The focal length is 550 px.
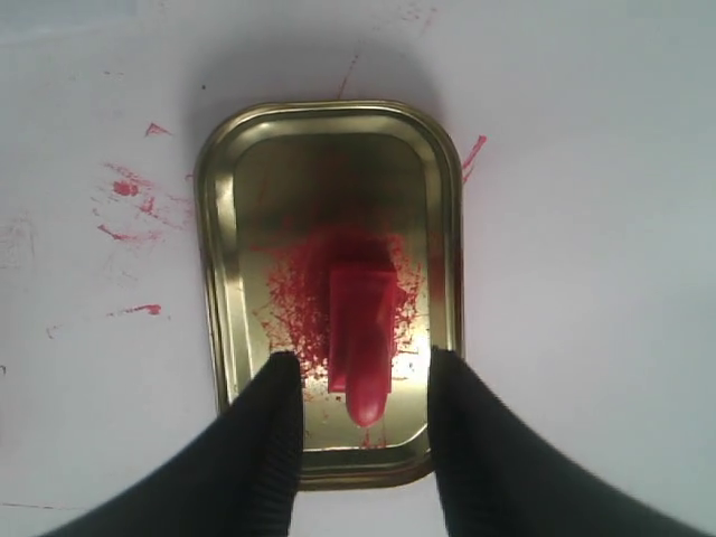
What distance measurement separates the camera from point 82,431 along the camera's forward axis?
204 mm

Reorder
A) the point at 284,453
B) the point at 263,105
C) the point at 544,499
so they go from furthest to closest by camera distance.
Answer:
the point at 263,105, the point at 284,453, the point at 544,499

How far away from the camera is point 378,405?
15.0 cm

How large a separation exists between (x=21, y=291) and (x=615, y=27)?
215mm

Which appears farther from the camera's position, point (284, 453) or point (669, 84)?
point (669, 84)

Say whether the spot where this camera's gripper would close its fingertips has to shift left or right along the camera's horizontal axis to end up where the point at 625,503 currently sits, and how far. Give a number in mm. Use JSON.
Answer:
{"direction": "right", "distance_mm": 30}

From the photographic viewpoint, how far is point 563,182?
0.185 m

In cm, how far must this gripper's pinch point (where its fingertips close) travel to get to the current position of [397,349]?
7.8

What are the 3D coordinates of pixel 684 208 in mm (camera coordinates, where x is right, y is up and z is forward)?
(110, 12, 187)

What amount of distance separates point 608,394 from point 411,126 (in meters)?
0.121

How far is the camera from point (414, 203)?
0.185m

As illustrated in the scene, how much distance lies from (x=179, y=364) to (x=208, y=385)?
0.042ft

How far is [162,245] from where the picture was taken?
0.188 meters

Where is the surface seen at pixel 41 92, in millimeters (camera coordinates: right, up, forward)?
(-100, 48, 177)

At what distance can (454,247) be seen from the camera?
0.186 metres

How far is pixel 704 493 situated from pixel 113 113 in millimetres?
255

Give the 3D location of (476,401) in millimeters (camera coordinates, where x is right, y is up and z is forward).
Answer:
(20, -26, 93)

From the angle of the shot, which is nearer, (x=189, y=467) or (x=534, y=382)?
(x=189, y=467)

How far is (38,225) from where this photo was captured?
0.187 meters

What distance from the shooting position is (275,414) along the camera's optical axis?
0.334ft

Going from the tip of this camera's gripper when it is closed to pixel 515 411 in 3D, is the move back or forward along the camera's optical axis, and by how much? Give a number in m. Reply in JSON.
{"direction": "back", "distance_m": 0.031}

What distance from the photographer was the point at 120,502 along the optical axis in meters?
0.066

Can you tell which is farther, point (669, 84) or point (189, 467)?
point (669, 84)

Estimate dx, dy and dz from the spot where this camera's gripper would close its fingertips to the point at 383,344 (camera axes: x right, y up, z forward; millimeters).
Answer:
(6, 2, 44)

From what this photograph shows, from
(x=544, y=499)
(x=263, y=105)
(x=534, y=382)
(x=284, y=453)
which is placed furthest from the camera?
(x=534, y=382)

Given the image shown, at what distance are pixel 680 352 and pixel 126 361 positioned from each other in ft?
0.647
